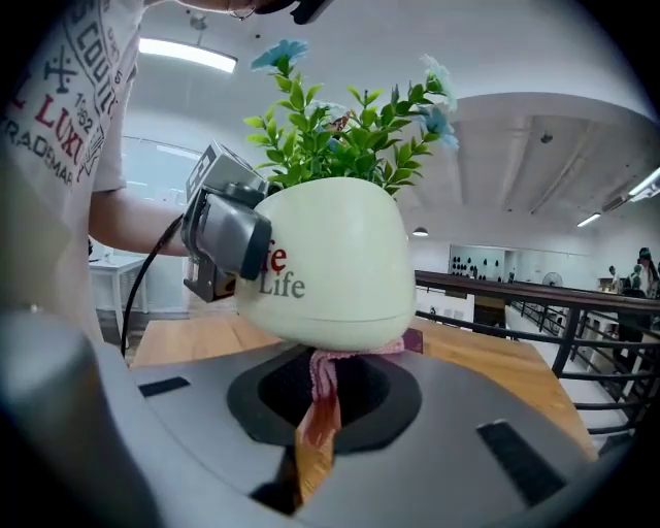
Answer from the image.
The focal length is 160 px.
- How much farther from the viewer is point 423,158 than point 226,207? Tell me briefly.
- Roughly 280.5 centimeters.
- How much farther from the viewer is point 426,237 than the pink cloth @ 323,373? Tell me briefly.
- Roughly 505.7 centimeters.
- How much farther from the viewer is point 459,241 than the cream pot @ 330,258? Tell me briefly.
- Roughly 437.2 centimeters.
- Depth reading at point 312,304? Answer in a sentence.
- I'd estimate 6.0 centimeters.
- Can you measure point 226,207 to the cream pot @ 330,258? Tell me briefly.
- Somewhere around 6.1 centimeters.
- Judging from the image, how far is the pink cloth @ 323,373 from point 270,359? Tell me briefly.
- Best guess: 3.8 centimeters.
